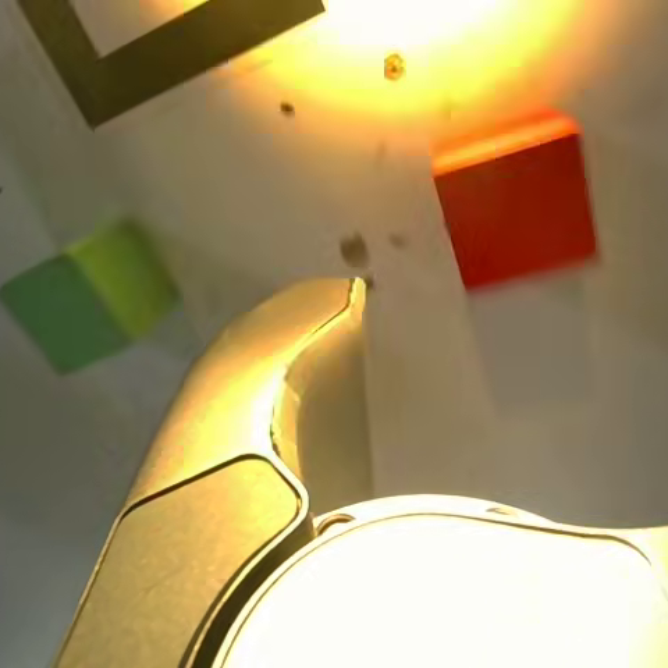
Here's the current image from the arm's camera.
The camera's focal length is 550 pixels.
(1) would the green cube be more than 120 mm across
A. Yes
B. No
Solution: B. No
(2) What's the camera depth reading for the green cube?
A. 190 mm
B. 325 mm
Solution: A. 190 mm
